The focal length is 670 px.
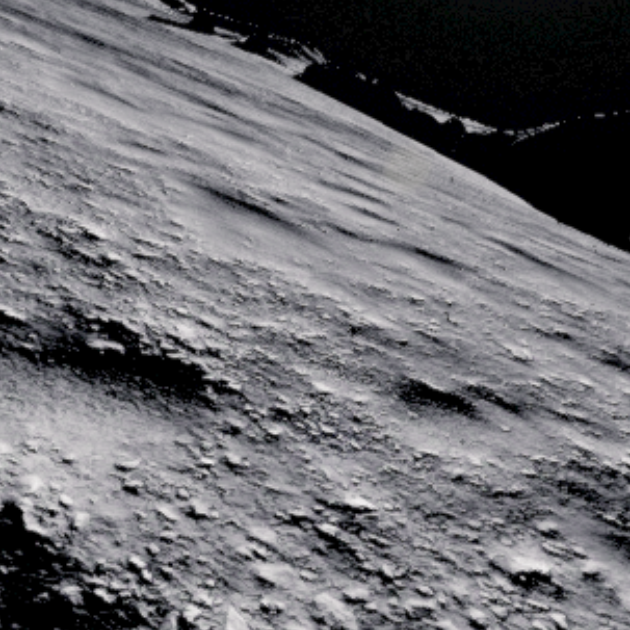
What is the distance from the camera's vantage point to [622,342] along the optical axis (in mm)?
5334

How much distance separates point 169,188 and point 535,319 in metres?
2.95

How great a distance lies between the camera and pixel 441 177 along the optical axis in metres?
14.3

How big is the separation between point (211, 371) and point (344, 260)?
2379mm

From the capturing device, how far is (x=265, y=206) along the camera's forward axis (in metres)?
5.52

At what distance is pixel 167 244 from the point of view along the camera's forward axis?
3760 millimetres

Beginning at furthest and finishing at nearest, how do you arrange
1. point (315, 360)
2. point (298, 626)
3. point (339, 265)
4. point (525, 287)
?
point (525, 287)
point (339, 265)
point (315, 360)
point (298, 626)

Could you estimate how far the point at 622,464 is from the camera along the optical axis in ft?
9.97

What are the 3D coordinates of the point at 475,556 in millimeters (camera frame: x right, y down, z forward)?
(493, 727, 2015)

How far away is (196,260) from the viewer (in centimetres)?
367

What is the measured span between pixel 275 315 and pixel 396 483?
4.26 feet

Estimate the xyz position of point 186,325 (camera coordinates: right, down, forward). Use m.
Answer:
(-0.53, 0.04, 2.85)

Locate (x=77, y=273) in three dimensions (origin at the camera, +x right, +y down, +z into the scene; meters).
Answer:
(-1.01, -0.19, 2.98)

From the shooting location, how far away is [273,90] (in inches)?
817

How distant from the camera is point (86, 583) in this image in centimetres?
149

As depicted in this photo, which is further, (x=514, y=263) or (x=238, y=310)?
(x=514, y=263)

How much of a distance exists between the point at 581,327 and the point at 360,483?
3.78 metres

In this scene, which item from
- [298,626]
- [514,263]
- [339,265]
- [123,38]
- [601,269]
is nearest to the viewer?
[298,626]

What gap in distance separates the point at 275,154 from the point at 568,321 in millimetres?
4535

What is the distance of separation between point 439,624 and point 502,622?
0.67 ft

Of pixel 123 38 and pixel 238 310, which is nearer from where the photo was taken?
pixel 238 310

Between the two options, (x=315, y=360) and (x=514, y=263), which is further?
(x=514, y=263)

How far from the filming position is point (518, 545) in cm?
214
